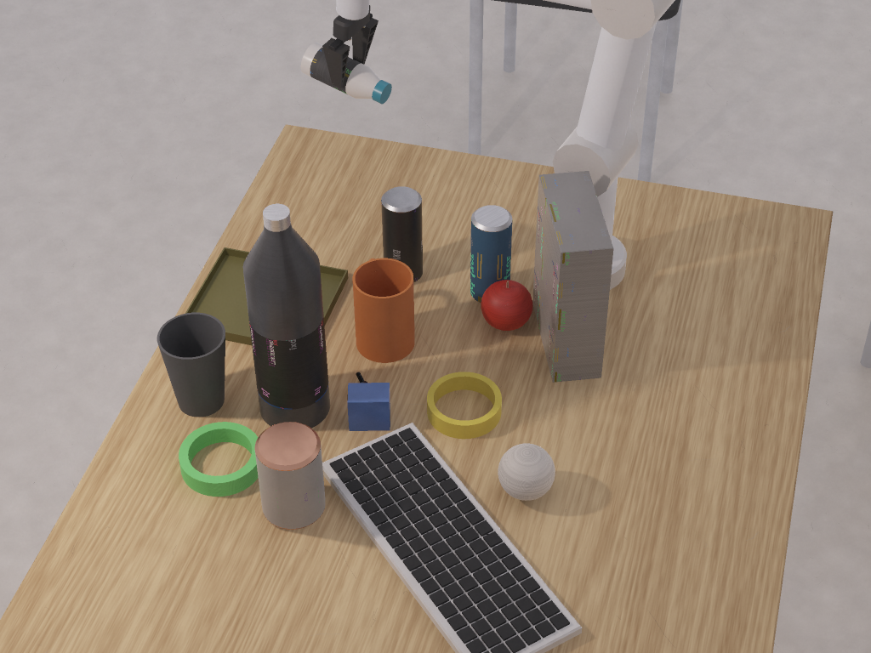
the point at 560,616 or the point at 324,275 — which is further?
the point at 324,275

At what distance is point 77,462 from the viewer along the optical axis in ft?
9.367

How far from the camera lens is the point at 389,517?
5.912 feet

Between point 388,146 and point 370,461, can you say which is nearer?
point 370,461

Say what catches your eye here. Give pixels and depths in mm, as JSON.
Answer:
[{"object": "can", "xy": [403, 228], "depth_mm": 2045}]

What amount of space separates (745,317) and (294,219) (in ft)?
2.112

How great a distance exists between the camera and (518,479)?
1797 millimetres

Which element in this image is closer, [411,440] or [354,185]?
[411,440]

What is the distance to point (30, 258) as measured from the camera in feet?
10.742

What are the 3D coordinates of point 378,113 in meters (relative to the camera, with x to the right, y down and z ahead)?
(-0.134, -0.496, 3.644)

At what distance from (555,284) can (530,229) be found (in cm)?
32.7

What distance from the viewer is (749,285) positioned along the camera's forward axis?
211.4 cm

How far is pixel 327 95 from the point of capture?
3698mm

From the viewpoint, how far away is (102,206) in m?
3.399

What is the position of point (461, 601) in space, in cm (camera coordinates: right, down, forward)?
(2.8, 30.1, 171.3)

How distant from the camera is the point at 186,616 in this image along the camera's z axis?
172.1 cm

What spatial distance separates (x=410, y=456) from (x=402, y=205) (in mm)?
352

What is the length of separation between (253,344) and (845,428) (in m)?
1.447
